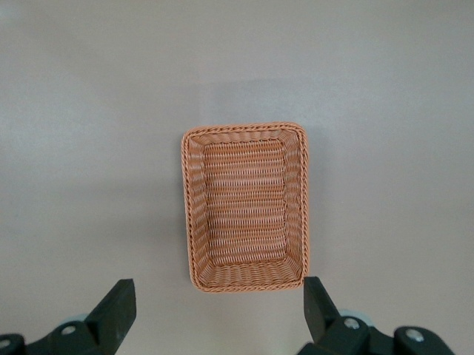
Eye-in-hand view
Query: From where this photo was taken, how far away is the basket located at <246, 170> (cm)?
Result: 60.9
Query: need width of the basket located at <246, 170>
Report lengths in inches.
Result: 9.4
